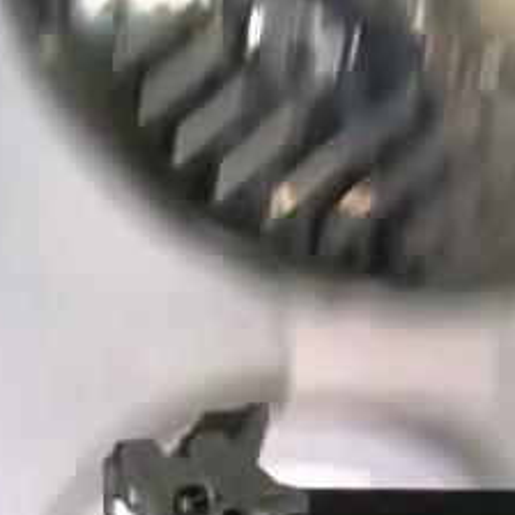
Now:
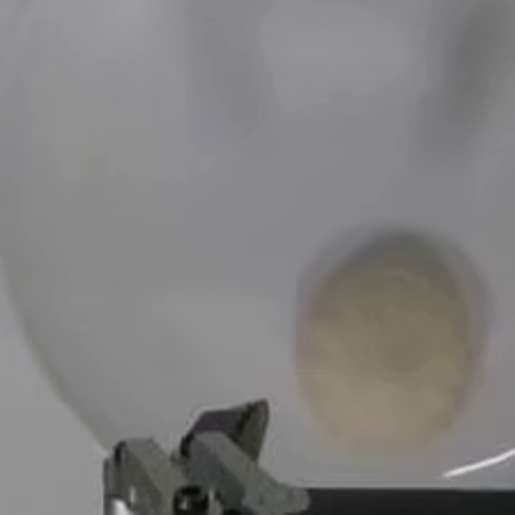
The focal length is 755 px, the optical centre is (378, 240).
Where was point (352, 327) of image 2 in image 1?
out of view
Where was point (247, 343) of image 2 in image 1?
out of view
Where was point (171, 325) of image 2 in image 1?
out of view
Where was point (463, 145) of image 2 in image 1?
out of view
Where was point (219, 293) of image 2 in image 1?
out of view
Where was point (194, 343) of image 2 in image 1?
out of view
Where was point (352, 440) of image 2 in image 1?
out of view
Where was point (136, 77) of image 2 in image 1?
out of view
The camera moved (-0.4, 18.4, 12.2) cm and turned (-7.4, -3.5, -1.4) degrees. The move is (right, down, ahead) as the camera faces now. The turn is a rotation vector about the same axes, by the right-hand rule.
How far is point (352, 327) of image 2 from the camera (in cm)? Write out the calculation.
Match in image 1: out of view, so can't triangulate
Depth by eye ≈ 35.0 cm
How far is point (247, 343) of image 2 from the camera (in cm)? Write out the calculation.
Match in image 1: out of view, so can't triangulate
Depth by eye ≈ 34.6 cm
